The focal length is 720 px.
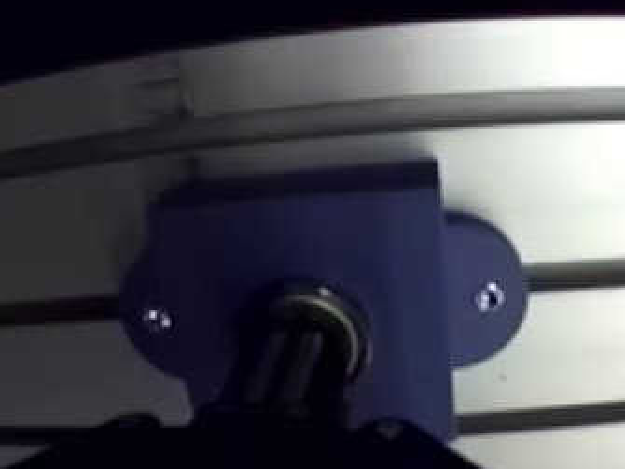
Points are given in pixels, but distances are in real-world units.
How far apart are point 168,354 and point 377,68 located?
0.10 metres

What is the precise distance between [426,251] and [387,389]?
0.132ft

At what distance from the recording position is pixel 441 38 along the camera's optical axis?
17.7 cm

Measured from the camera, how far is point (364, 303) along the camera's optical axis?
0.590ft

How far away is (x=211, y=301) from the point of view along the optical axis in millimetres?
186

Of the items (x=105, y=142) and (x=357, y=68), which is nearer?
(x=357, y=68)

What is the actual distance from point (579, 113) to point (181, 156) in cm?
11.0

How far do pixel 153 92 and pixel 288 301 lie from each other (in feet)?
0.23

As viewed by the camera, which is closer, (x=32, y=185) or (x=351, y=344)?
(x=351, y=344)

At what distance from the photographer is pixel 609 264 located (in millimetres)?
197

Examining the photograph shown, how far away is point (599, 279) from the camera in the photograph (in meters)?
0.20

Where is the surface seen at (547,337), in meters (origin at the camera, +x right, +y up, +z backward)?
(0.069, -0.030, -0.203)

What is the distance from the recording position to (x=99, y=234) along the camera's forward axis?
0.692ft

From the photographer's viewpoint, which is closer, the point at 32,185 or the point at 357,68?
the point at 357,68

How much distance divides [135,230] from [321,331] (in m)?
0.07

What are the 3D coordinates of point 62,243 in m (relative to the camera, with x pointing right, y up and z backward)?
(-0.078, -0.002, -0.214)

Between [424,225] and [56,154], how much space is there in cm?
11.4

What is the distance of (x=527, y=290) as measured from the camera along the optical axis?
19.0cm

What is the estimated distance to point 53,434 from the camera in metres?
0.25

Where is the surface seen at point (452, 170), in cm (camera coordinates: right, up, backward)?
(3.7, 1.7, -18.9)

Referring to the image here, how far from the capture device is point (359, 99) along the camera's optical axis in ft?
0.61
